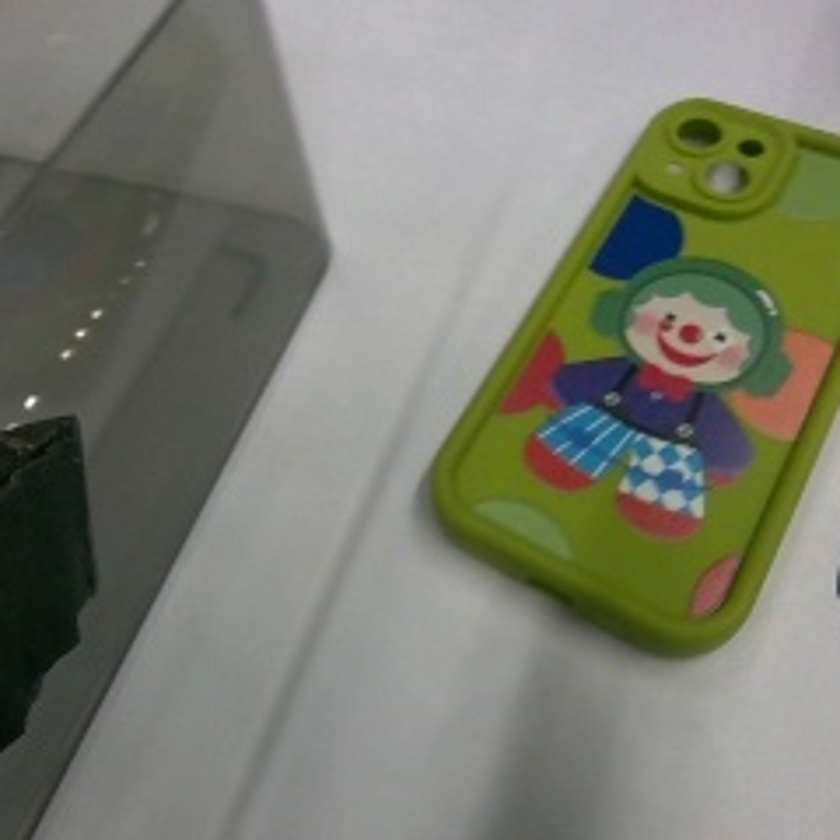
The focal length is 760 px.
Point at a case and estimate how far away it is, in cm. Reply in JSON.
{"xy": [624, 463], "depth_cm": 17.4}
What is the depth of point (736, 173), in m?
0.207
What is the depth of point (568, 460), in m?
0.176
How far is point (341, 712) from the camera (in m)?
0.167
